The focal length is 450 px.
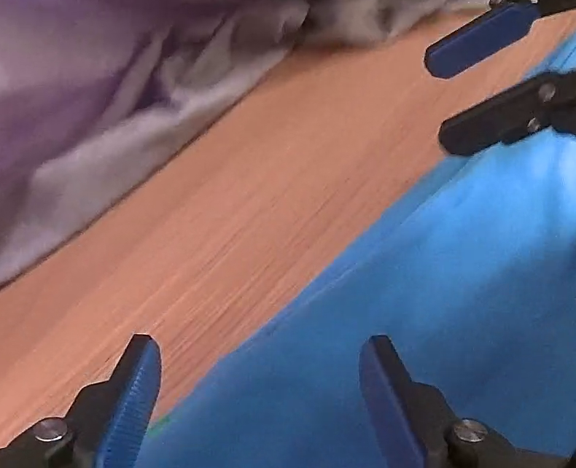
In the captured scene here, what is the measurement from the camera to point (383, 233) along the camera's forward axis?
0.219m

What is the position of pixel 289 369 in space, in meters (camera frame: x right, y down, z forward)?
(0.001, 0.056, 0.178)

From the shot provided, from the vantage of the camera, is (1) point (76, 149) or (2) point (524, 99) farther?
(1) point (76, 149)

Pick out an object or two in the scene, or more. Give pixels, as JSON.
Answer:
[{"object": "blue pants", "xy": [410, 356]}]

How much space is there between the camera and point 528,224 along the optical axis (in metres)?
0.208

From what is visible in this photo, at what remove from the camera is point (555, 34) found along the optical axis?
0.339m

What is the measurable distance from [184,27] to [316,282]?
0.727 feet

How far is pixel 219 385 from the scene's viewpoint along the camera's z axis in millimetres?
177

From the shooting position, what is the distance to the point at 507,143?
15.5cm

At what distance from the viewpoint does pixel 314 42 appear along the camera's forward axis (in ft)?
1.152

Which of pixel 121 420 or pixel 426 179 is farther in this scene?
pixel 426 179

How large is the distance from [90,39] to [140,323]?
0.185 meters

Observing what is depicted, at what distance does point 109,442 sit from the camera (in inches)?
2.99

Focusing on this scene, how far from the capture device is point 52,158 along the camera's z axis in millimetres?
251

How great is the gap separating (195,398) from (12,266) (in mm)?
156

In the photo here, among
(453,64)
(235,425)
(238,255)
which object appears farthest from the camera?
(238,255)

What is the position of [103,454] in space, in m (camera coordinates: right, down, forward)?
(-0.034, 0.042, 0.072)

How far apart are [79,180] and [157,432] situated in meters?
0.160
